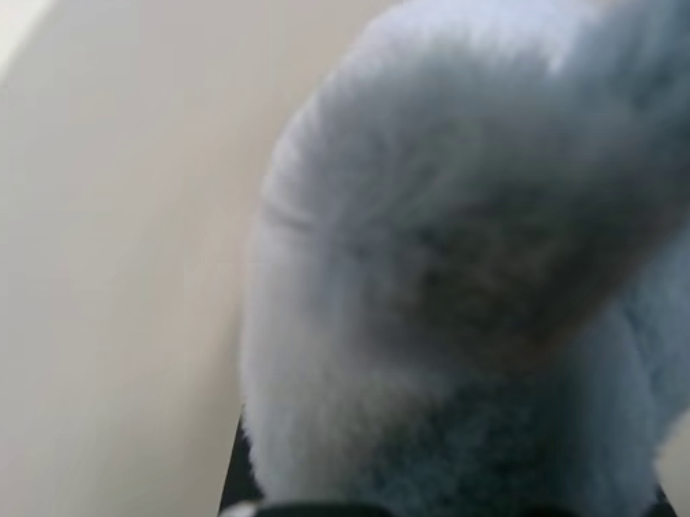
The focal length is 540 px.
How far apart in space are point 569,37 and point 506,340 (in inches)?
1.51

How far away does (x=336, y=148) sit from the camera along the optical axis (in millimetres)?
74

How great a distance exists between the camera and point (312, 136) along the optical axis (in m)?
0.077

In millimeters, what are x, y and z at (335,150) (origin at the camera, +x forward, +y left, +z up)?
(74, 1, 15)

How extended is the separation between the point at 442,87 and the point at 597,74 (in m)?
0.018

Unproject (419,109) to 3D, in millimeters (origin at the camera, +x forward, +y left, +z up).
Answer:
(69, -10, 19)

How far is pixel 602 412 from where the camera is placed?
6.7 centimetres

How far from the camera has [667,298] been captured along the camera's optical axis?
76 mm

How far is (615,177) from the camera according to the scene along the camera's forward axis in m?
0.060

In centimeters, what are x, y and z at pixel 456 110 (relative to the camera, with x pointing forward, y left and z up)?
(6.7, -1.4, 1.8)

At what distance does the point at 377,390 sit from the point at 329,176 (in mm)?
29

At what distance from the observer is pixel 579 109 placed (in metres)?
0.061

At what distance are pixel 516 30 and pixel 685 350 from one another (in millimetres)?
55

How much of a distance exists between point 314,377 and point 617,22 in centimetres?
5.8

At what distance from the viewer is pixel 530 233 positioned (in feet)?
0.206

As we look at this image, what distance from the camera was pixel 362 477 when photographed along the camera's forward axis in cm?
7.0

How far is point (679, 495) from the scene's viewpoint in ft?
0.345
